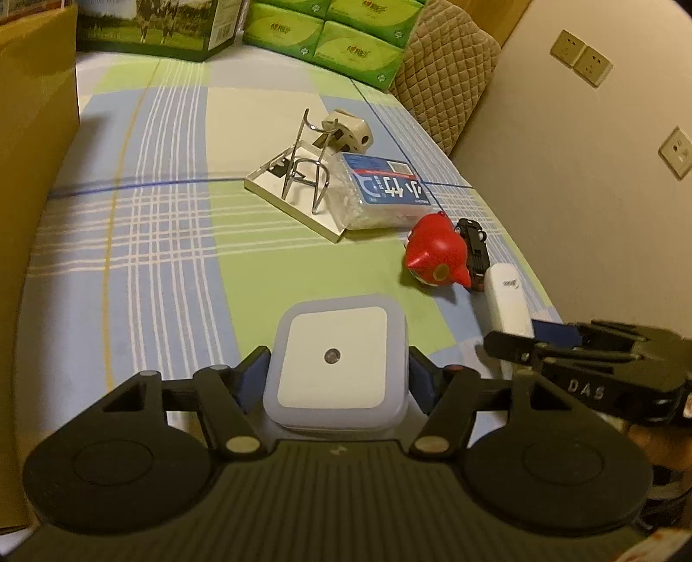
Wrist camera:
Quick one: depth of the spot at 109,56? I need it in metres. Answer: 0.301 m
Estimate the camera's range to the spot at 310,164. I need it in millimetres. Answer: 283 mm
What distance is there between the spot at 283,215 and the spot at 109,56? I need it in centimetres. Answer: 40.9 cm
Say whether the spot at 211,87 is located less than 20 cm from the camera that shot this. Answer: No
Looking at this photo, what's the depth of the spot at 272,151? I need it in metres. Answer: 0.278 m
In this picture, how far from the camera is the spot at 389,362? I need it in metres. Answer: 0.122 m
